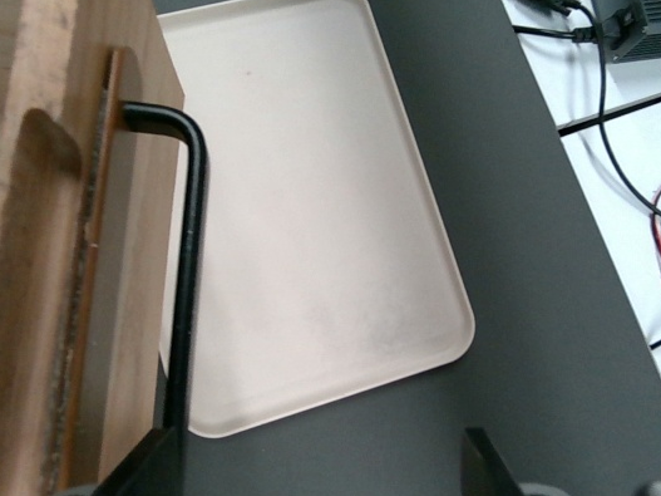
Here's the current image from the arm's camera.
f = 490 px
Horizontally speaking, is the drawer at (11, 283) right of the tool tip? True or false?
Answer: false
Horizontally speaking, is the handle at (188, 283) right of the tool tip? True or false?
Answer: false
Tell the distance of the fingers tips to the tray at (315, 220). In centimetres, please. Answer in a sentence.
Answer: The gap between the jaw tips and the tray at (315, 220) is about 30.2 centimetres.
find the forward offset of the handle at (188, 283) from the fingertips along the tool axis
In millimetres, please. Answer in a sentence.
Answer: The fingertips would come level with the handle at (188, 283) after a forward move of 10 millimetres.
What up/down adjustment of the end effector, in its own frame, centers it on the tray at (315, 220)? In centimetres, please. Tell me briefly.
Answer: Shift 6.2 centimetres up.
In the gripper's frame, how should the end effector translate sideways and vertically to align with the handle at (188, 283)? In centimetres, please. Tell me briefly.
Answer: Go 4.2 centimetres left and 4.8 centimetres up.
